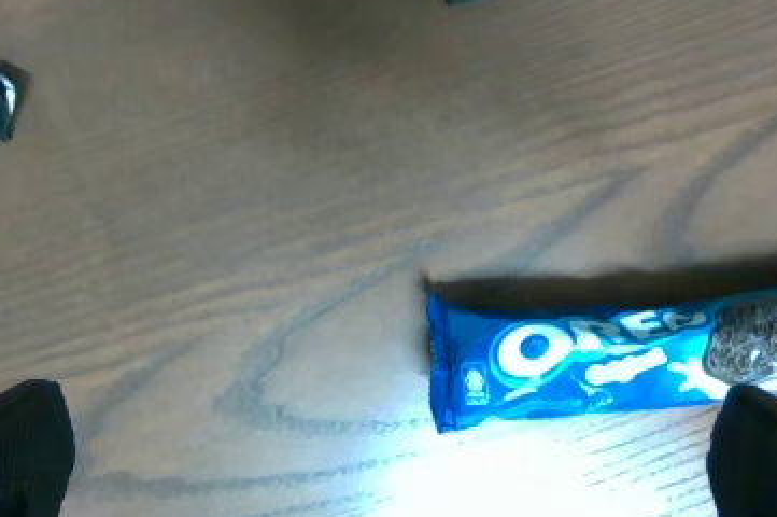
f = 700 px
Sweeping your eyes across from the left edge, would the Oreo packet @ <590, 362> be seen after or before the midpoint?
After.
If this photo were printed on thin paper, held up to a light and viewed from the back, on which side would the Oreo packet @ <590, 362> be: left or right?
Left.
